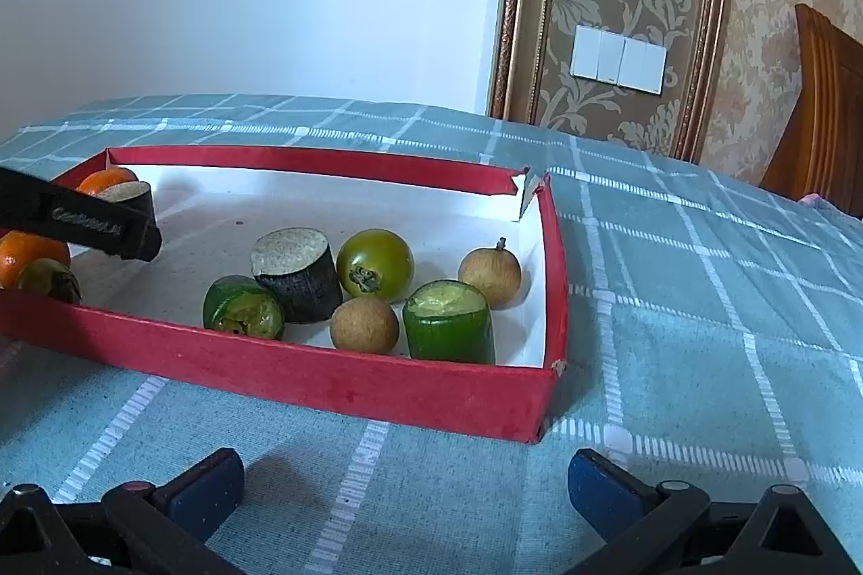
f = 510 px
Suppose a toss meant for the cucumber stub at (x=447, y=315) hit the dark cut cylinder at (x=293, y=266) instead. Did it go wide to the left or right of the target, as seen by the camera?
left
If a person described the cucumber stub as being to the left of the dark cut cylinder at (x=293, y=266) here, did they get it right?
no
